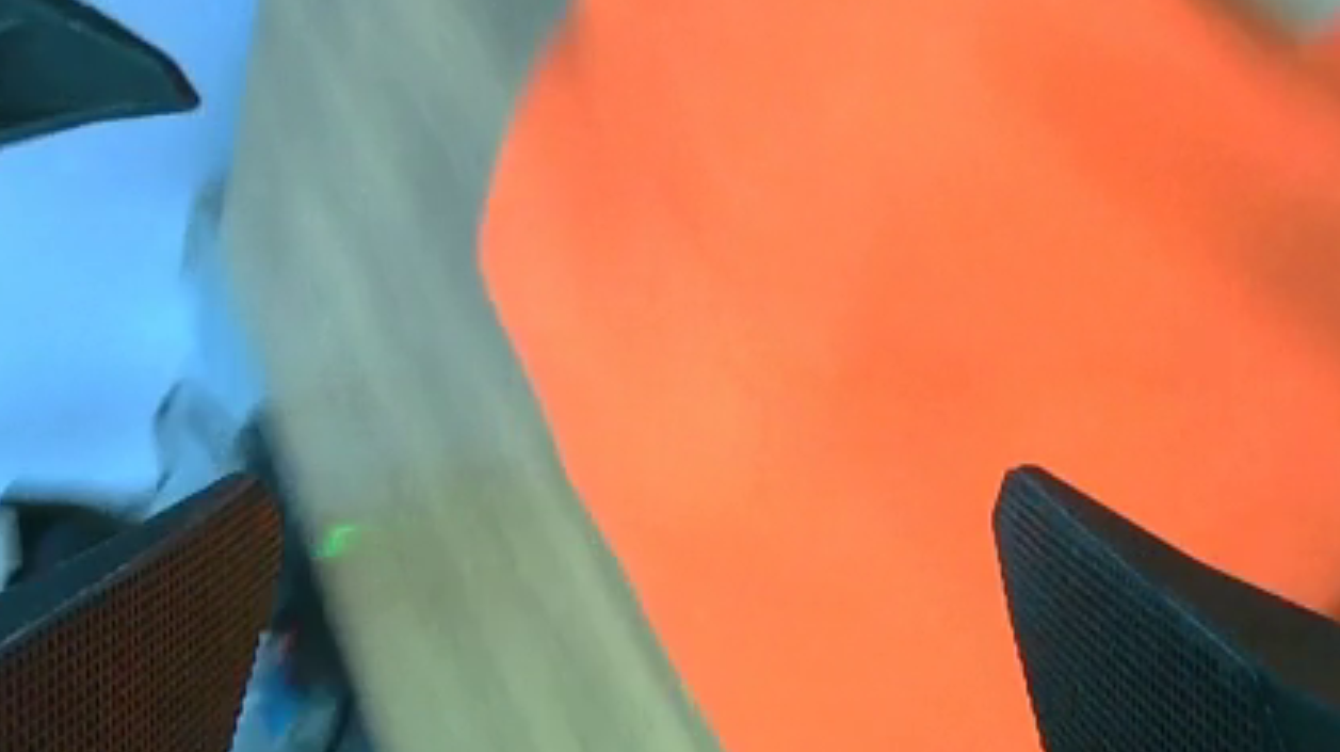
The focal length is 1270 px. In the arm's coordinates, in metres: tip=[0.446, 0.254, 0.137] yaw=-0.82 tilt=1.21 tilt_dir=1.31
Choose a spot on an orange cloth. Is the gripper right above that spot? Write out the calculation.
Orange cloth: pixel (906, 190)
Going straight down, the gripper lands at: (1159, 463)
Error right in the picture ≈ -0.055 m
Error up in the picture ≈ 0.053 m
Picture right, in the arm's axes = (cos(yaw), sin(yaw)) = (cos(-0.82), sin(-0.82)) = (0.682, -0.731)
Picture up, in the arm's axes = (-sin(yaw), cos(yaw)) = (0.731, 0.682)
Move = error right × picture right + error up × picture up = -0.055 × (0.682, -0.731) + 0.053 × (0.731, 0.682) = (0.001, 0.076) m
New position = tip + move = (0.446, 0.254) + (0.001, 0.076) = (0.447, 0.330) m
Distance to move = √(0.001² + 0.076²) = 0.076 m
Lined up (within 0.02 m)? 0.076 ≥ 0.02, so no
